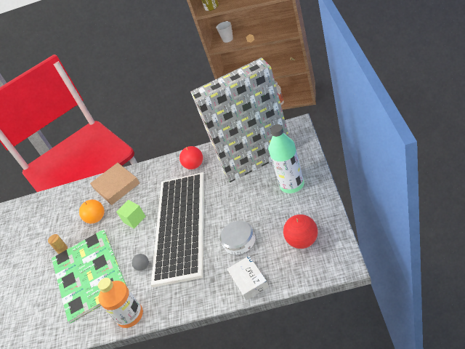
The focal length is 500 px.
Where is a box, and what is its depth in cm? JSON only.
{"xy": [115, 183], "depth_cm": 151.8}
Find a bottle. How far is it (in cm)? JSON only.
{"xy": [285, 161], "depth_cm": 125.1}
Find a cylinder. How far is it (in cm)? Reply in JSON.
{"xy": [57, 243], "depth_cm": 138.4}
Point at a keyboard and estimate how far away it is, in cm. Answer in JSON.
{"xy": [179, 231], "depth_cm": 132.2}
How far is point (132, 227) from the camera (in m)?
1.403
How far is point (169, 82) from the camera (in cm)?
348.4
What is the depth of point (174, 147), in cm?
296.2
